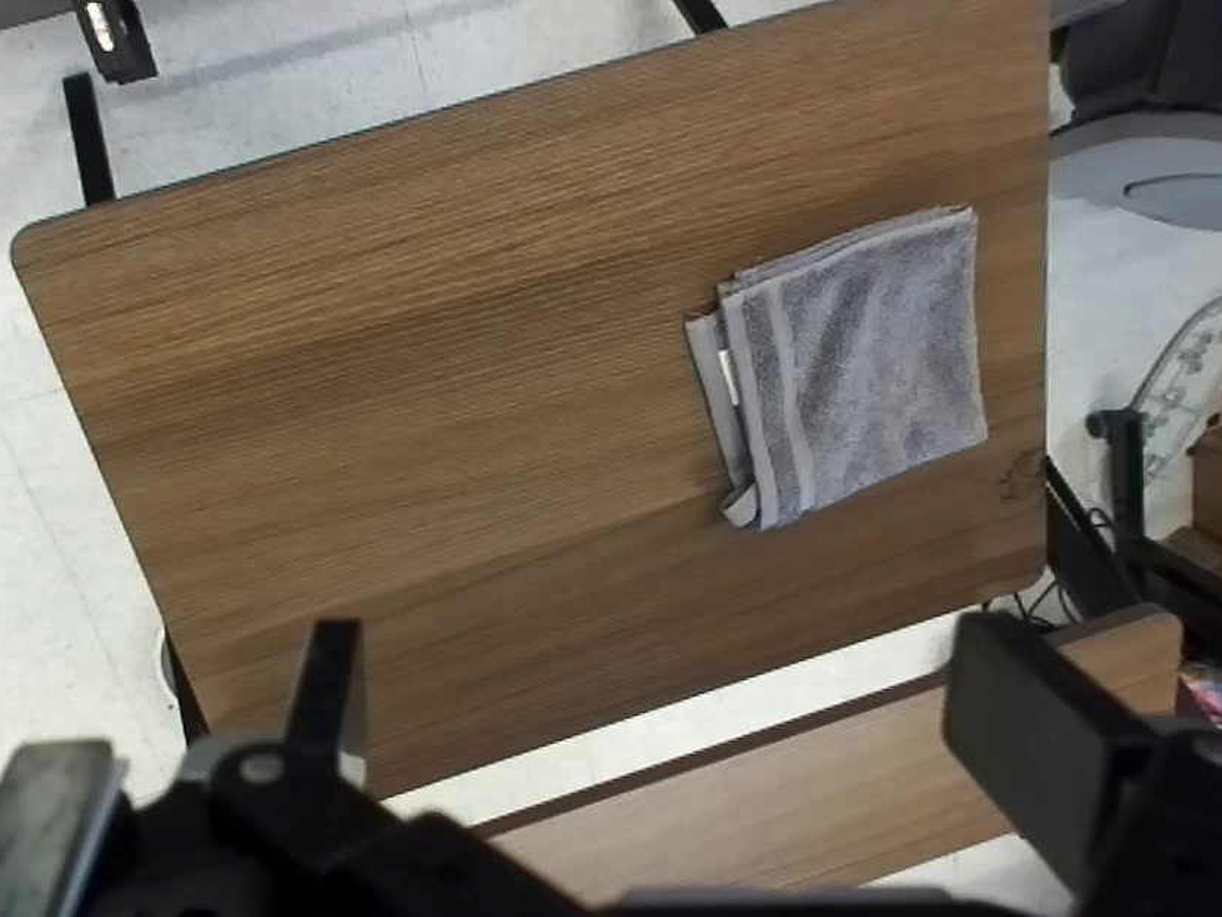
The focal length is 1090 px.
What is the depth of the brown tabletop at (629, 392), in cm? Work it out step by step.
True span ≈ 65.6 cm
Edge pixels: (128, 533), (1043, 276)
Span in the image = √((1043 - 128)² + (533 - 276)²) = 950 px
Depth = focal length · true span / span in the image = 1090 · 65.6 / 950 = 75.3 cm
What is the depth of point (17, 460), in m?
1.328
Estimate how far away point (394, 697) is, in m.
0.788
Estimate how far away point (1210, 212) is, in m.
1.171
